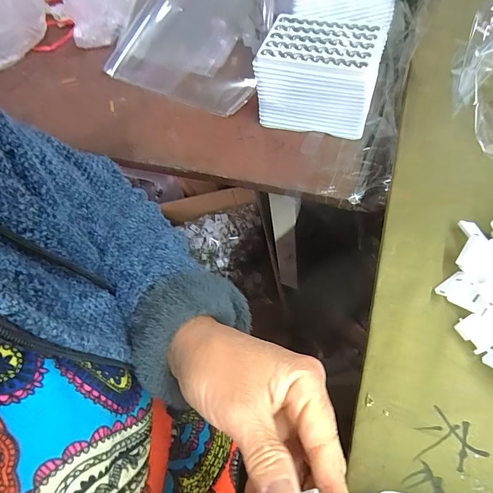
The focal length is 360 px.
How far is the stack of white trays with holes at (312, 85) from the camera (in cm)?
42.6
